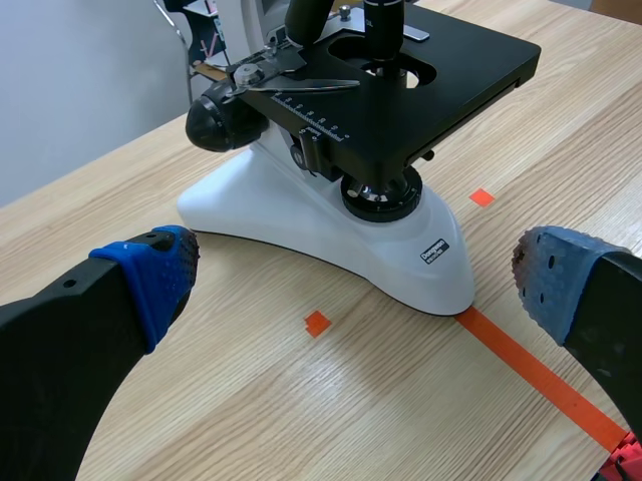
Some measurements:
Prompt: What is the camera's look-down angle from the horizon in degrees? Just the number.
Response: 51

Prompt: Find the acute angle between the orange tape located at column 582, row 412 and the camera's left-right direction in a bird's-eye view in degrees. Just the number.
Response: 52

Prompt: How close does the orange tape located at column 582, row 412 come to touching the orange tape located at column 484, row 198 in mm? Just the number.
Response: 121

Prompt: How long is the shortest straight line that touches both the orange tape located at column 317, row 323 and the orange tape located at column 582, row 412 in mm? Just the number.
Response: 106

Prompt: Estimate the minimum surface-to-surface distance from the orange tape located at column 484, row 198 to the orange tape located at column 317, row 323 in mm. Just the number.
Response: 196

